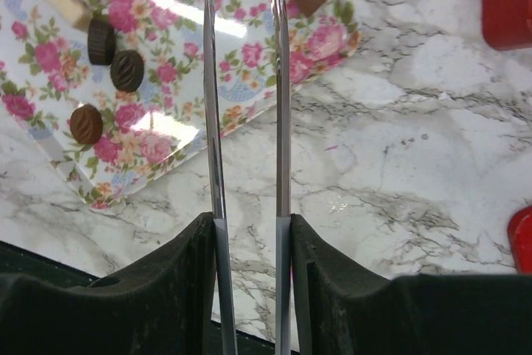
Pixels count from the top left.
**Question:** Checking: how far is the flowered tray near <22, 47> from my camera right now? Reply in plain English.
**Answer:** About 0.280 meters.

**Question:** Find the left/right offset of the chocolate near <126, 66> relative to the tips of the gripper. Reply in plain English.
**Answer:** 0.110 meters to the left, approximately.

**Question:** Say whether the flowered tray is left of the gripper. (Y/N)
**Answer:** Y

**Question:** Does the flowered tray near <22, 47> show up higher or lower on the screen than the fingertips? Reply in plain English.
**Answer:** In the camera image, the flowered tray near <22, 47> appears higher than the fingertips.

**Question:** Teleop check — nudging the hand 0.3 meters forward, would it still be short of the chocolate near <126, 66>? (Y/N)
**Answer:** N

